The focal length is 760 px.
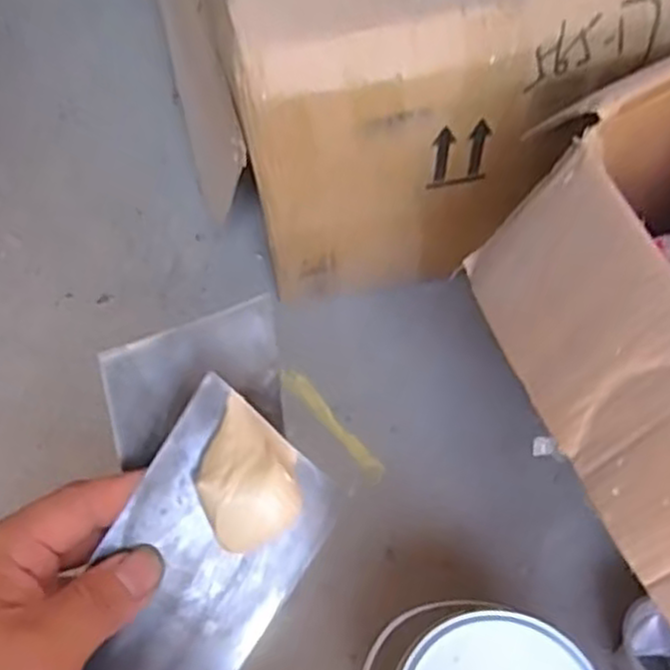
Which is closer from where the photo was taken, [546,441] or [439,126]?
[546,441]

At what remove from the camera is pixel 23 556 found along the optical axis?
243 mm

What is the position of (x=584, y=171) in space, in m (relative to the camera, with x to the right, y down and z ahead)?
(0.160, -0.099, 0.534)

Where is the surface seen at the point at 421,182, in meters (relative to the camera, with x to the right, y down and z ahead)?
(0.079, -0.134, 0.758)

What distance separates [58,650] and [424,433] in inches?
24.12

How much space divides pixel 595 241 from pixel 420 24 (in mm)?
235

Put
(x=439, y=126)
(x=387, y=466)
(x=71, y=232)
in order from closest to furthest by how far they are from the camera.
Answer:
(x=439, y=126) → (x=387, y=466) → (x=71, y=232)

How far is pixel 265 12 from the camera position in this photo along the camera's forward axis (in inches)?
25.29

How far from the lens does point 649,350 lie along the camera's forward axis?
1.599 feet

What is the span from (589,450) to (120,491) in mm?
352

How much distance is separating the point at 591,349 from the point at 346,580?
327 millimetres

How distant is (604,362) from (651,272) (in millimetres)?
61

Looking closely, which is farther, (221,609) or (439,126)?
(439,126)

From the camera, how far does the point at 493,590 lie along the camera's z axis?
708mm

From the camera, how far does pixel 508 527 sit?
2.464 ft

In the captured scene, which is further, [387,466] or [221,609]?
[387,466]

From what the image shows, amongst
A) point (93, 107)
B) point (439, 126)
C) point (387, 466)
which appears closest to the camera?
point (439, 126)

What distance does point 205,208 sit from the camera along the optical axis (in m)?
0.966

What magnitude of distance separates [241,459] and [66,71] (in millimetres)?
986

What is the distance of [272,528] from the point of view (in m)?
0.268

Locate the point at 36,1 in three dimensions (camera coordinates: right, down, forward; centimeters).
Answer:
(-43.1, -46.0, 118.1)

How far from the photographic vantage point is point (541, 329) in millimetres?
545

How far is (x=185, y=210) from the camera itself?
3.167 feet
